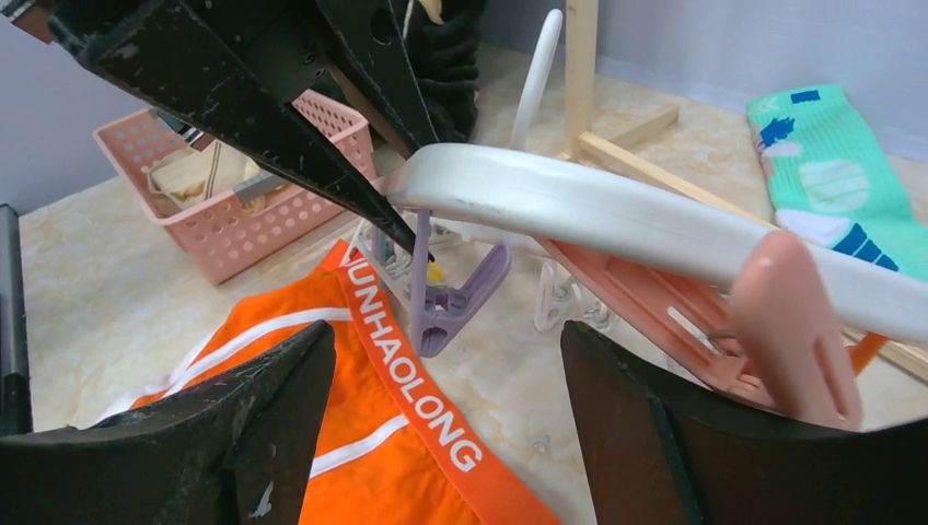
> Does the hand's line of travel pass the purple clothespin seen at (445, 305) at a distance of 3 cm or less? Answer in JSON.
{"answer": true}
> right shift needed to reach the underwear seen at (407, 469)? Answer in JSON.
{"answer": false}
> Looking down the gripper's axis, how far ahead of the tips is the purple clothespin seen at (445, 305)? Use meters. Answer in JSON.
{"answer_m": 0.022}
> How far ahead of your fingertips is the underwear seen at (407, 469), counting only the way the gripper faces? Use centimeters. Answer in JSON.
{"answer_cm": 0.6}
